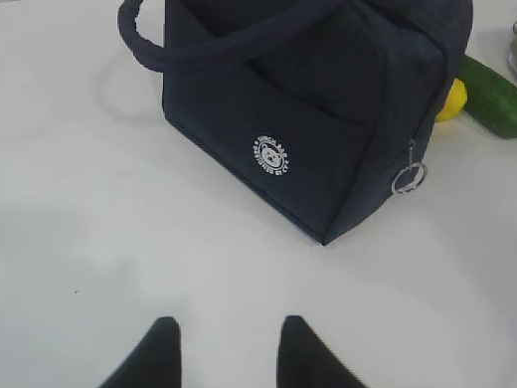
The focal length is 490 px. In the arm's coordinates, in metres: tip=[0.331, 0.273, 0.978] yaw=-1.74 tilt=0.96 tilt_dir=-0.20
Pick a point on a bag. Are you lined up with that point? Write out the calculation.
Bag: pixel (319, 99)
Spot straight below the gripper: below the image
Offset right in the image ≈ 0.063 m
Offset up in the image ≈ 0.200 m
Image right, in the arm's axes = (cos(yaw), sin(yaw)) = (cos(-1.74), sin(-1.74)) = (-0.168, -0.986)
Image up, in the arm's axes = (-sin(yaw), cos(yaw)) = (0.986, -0.168)
Move = offset right * image right + offset up * image up = 0.063 * (-0.168, -0.986) + 0.200 * (0.986, -0.168) = (0.187, -0.096) m
Goal = tip + move = (0.331, 0.273) + (0.187, -0.096) = (0.518, 0.177) m
Length of the move = sqrt(0.187^2 + (-0.096)^2) = 0.210 m
Lined up (within 0.02 m)? 0.210 >= 0.02, so no
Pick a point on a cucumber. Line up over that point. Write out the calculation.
Cucumber: pixel (498, 99)
Spot straight below the gripper: below the image
Offset right in the image ≈ 0.260 m
Offset up in the image ≈ 0.311 m
Image right, in the arm's axes = (cos(yaw), sin(yaw)) = (cos(-1.74), sin(-1.74)) = (-0.168, -0.986)
Image up, in the arm's axes = (-sin(yaw), cos(yaw)) = (0.986, -0.168)
Move = offset right * image right + offset up * image up = 0.260 * (-0.168, -0.986) + 0.311 * (0.986, -0.168) = (0.263, -0.309) m
Goal = tip + move = (0.331, 0.273) + (0.263, -0.309) = (0.594, -0.036) m
Length of the move = sqrt(0.263^2 + (-0.309)^2) = 0.406 m
Lined up already (within 0.02 m)? 0.406 >= 0.02, so no
